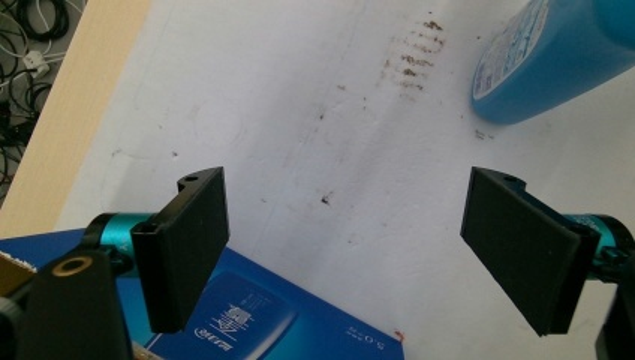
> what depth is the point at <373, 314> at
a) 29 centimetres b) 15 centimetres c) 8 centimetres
a
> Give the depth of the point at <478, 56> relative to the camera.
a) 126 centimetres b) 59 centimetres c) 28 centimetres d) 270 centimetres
c
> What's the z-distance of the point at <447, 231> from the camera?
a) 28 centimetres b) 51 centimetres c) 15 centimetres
a
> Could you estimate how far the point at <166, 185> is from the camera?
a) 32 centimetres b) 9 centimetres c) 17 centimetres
a
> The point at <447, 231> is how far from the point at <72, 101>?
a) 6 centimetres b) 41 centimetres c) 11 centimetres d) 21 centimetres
b
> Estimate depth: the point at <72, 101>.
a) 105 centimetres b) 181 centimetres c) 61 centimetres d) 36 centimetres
d
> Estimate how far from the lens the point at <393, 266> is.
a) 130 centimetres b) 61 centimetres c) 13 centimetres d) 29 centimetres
d
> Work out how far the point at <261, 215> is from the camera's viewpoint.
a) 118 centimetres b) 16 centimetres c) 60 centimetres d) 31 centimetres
d
